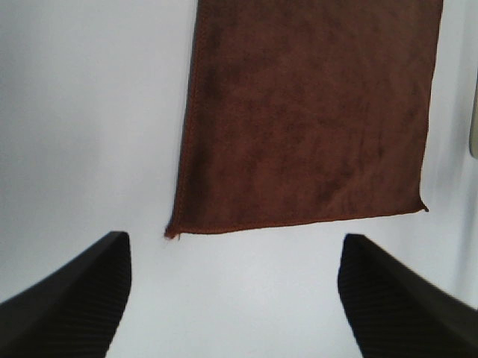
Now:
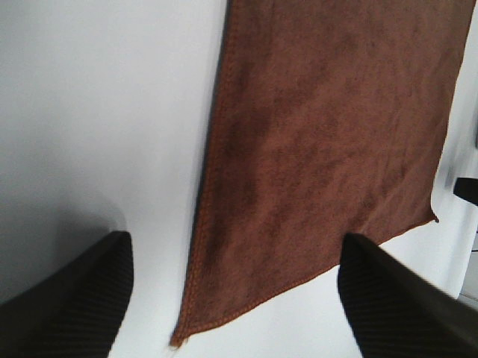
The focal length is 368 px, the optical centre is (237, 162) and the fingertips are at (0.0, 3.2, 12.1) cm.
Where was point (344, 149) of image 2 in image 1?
[314, 116]
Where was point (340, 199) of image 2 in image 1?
[315, 160]
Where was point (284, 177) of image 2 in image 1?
[258, 125]
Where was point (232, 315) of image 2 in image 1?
[217, 229]
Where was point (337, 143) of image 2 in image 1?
[306, 109]
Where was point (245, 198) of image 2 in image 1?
[223, 132]
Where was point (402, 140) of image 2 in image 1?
[375, 123]
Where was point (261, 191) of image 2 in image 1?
[237, 130]
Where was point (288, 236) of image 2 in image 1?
[265, 177]
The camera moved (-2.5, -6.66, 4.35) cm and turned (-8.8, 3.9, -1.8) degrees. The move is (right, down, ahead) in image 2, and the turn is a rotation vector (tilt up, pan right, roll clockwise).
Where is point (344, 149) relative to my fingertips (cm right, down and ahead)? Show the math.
Same point in image 1: (314, 116)
Lens distortion: small
Corrected for the turn = (314, 116) rotated by (8.8, -3.9, 1.8) degrees = (292, 60)
Disparity in y = 60 − 149 = -89 px
Pixels from centre = 60 − 162 = -102 px
Depth = (focal length × move down − pixels from centre × move ahead) ÷ disparity = (368 × (-6.66) − (-102) × 4.35) ÷ (-89) = (-2450.88 − (-443.7)) ÷ (-89) = -2007.18 ÷ (-89) = 22.6 cm
Right of the camera = (x − centre x) × depth ÷ focal length = (344 − 237) × 22.6 ÷ 368 = 6.6 cm
Down from the camera = (y − centre y) × depth ÷ focal length = (149 − 162) × 22.6 ÷ 368 = -0.8 cm
From the fingertips = (right, down, depth) − fingertips = (6.6, -0.8, 22.6) − (0.0, 3.2, 12.1) = (6.6, -4.0, 10.5) cm
Between the fingers? no
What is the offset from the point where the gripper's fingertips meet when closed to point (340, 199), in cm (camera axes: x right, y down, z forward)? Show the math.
Same point in image 1: (315, 160)
Lens distortion: small
Corrected for the turn = (315, 160) rotated by (8.8, -3.9, 1.8) degrees = (291, 105)
Disparity in y = 105 − 199 = -94 px
Pixels from centre = 105 − 162 = -57 px
Depth = (focal length × move down − pixels from centre × move ahead) ÷ disparity = (368 × (-6.66) − (-57) × 4.35) ÷ (-94) = (-2450.88 − (-247.95)) ÷ (-94) = -2202.93 ÷ (-94) = 23.4 cm
Right of the camera = (x − centre x) × depth ÷ focal length = (340 − 237) × 23.4 ÷ 368 = 6.5 cm
Down from the camera = (y − centre y) × depth ÷ focal length = (199 − 162) × 23.4 ÷ 368 = 2.4 cm
From the fingertips = (right, down, depth) − fingertips = (6.5, 2.4, 23.4) − (0.0, 3.2, 12.1) = (6.5, -0.8, 11.3) cm
Between the fingers? no
